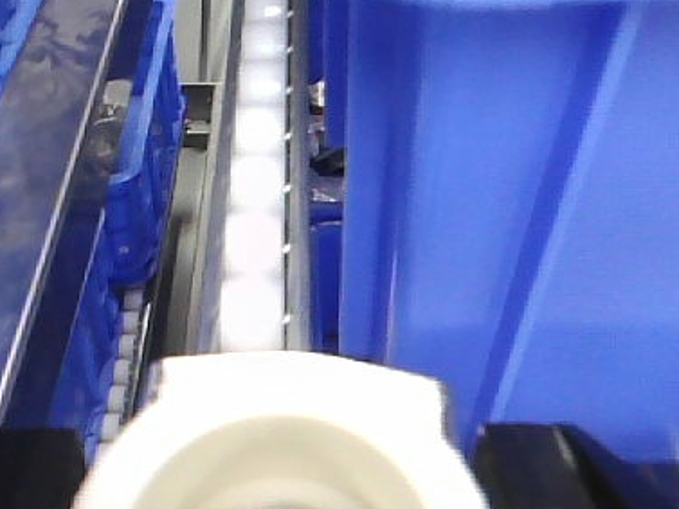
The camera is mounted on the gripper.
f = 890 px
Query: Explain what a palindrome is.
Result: A palindrome is a word or phrase that reads the same forwards and backwards.
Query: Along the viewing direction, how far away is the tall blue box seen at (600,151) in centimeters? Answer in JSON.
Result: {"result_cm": 19.1}
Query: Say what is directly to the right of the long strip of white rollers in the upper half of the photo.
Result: blue plastic bins
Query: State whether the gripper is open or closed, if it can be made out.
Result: can't tell from this view
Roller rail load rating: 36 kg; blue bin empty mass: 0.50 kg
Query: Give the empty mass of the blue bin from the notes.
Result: 0.50 kg
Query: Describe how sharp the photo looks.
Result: soft and somewhat blurry
